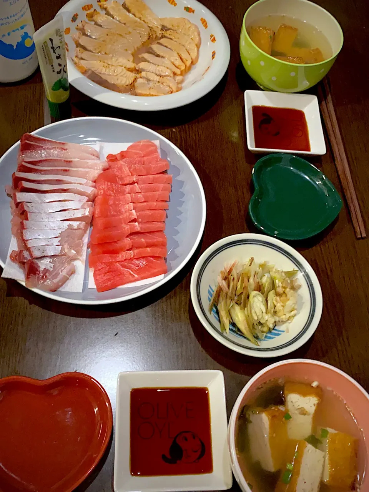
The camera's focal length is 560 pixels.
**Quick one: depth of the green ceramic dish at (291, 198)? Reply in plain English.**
Approximately 0.671 m.

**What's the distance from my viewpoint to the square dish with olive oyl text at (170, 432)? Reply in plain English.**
Somewhere near 0.543 m.

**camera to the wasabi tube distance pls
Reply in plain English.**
Looks like 0.629 m.

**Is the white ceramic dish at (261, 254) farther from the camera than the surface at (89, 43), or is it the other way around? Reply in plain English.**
Looks like the surface at (89, 43).

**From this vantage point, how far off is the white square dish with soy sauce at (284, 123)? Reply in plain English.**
0.720 m, roughly.

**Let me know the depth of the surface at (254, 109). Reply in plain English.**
Estimated at 0.720 m.

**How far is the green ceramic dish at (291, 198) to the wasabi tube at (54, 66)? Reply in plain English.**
Around 0.312 m.

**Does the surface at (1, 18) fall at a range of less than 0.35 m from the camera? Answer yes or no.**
no

